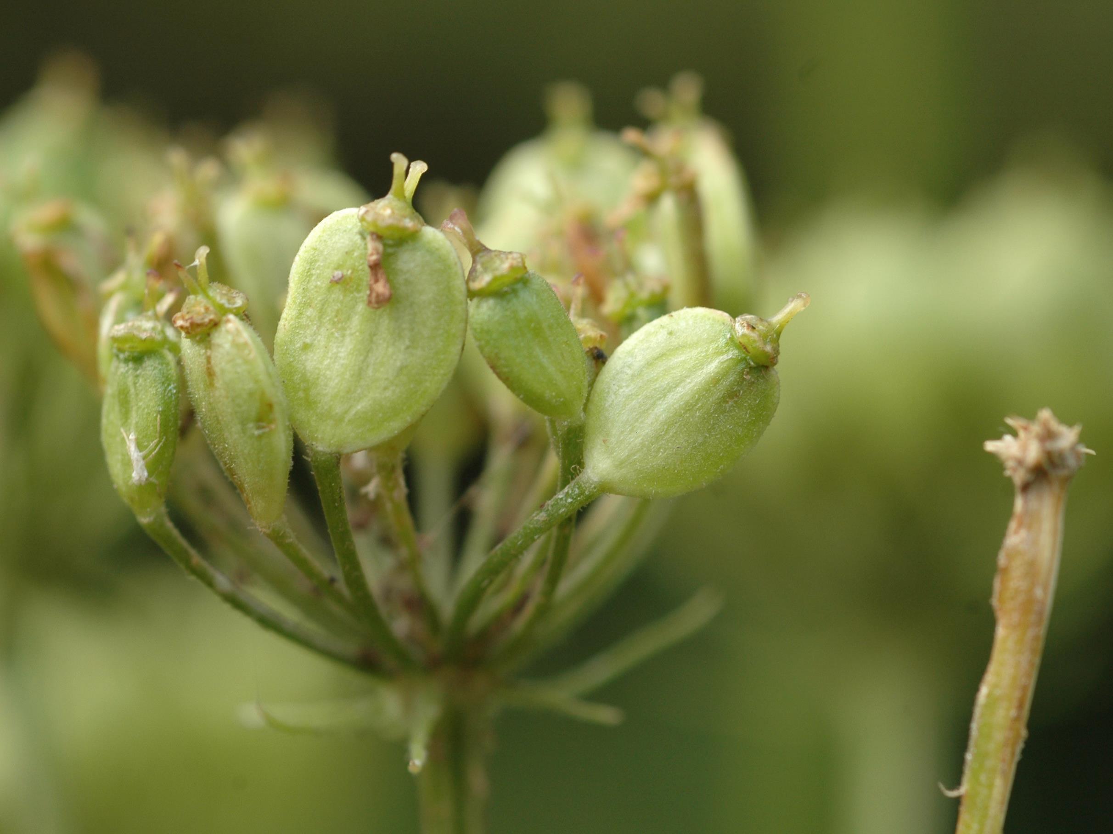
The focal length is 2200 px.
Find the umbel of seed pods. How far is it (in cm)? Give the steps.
Location: (397, 371)
Edge pixels: (108, 404), (776, 387)
Span in pixels = √((776 - 108)² + (404 - 387)²) = 668 px
True span ≈ 1.8 cm
Distance = focal length × true span / span in pixels = 2200 × 1.8 / 668 = 5.9 cm
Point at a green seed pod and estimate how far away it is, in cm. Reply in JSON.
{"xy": [371, 321], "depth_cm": 5.8}
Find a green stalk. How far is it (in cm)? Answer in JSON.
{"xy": [246, 600], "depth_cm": 6.2}
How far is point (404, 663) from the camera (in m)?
0.067
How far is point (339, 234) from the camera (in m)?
0.058
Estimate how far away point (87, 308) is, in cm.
7.1
